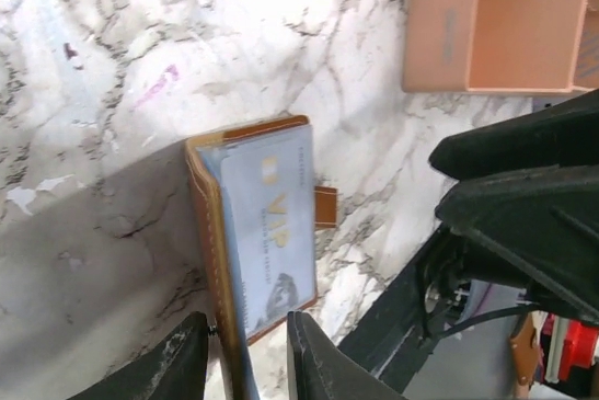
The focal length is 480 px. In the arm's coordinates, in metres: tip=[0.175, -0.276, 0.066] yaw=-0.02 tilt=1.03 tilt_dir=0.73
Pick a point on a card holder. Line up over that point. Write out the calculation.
Card holder: at (263, 136)
Going straight down, the gripper lands at: (142, 288)
Error right in the picture ≈ 0.054 m
Error up in the picture ≈ 0.057 m
Picture right, in the arm's axes = (cos(yaw), sin(yaw)) = (cos(-0.02), sin(-0.02)) = (1.000, -0.020)
Picture up, in the arm's axes = (-sin(yaw), cos(yaw)) = (0.020, 1.000)
Move = error right × picture right + error up × picture up = 0.054 × (1.000, -0.020) + 0.057 × (0.020, 1.000) = (0.055, 0.056) m
Goal = tip + move = (0.175, -0.276) + (0.055, 0.056) = (0.230, -0.220) m
Distance to move = √(0.055² + 0.056²) = 0.078 m
Lined up before moving (within 0.02 m)? 0.078 ≥ 0.02, so no
